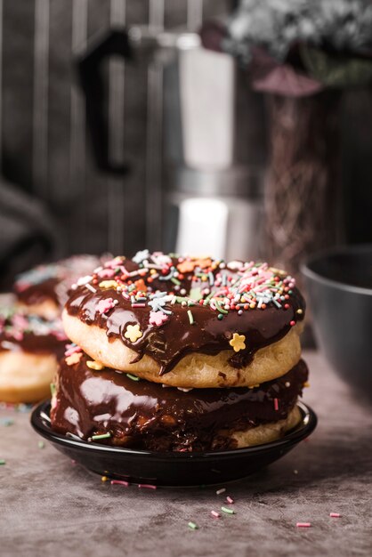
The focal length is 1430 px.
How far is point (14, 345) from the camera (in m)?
0.70
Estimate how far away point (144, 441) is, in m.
0.57
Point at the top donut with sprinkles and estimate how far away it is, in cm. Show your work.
Location: (187, 305)
Opposite edges: (69, 298), (303, 310)
Size in pixels = √((303 - 69)² + (310 - 298)²) = 234 px
True size ≈ 9.4 cm
Distance = focal length × true size / size in pixels = 1430 × 9.4 / 234 = 57.4 cm
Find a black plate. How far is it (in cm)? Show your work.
Location: (173, 462)
Opposite edges: (34, 427), (301, 440)
Size in pixels = √((301 - 34)² + (440 - 427)²) = 267 px
True size ≈ 10.7 cm
Distance = focal length × true size / size in pixels = 1430 × 10.7 / 267 = 57.3 cm
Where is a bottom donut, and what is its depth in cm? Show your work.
Location: (170, 410)
Opposite edges: (52, 403), (300, 415)
Size in pixels = √((300 - 52)² + (415 - 403)²) = 248 px
True size ≈ 9.8 cm
Distance = focal length × true size / size in pixels = 1430 × 9.8 / 248 = 56.5 cm
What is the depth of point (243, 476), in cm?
59.4
